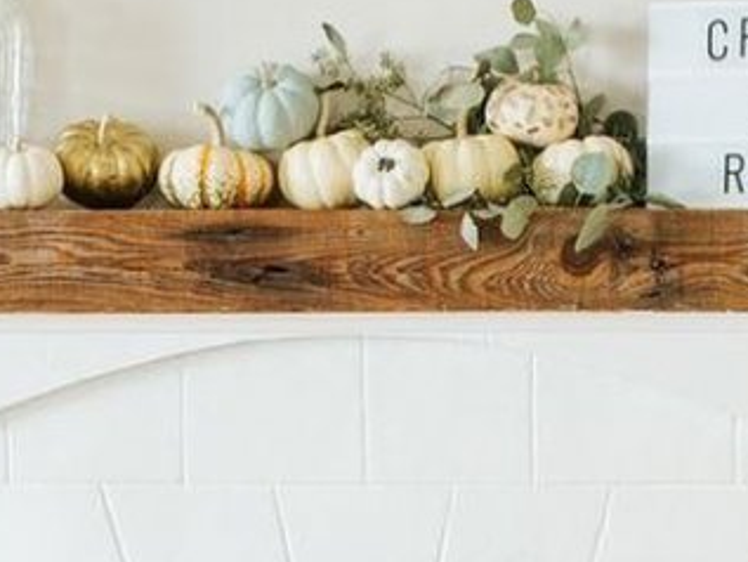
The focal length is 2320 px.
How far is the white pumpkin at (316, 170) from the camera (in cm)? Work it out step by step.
Endpoints: (277, 170), (355, 170)
Physical size ≈ 8.7 cm
Size in the image = 355 - 277 = 78 px
Distance = focal length * physical size / size in the image = 2320 * 8.7 / 78 = 258.8 cm
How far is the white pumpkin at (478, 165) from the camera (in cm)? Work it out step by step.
Endpoints: (427, 168), (522, 168)
Physical size ≈ 10.4 cm
Size in the image = 522 - 427 = 95 px
Distance = focal length * physical size / size in the image = 2320 * 10.4 / 95 = 254.0 cm
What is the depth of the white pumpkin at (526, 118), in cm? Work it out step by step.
Endpoints: (484, 113), (580, 113)
Physical size ≈ 10.5 cm
Size in the image = 580 - 484 = 96 px
Distance = focal length * physical size / size in the image = 2320 * 10.5 / 96 = 253.8 cm
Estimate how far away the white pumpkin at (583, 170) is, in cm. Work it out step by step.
Endpoints: (531, 172), (634, 168)
Physical size ≈ 11.3 cm
Size in the image = sqrt((634 - 531)^2 + (172 - 168)^2) = 103 px
Distance = focal length * physical size / size in the image = 2320 * 11.3 / 103 = 254.5 cm
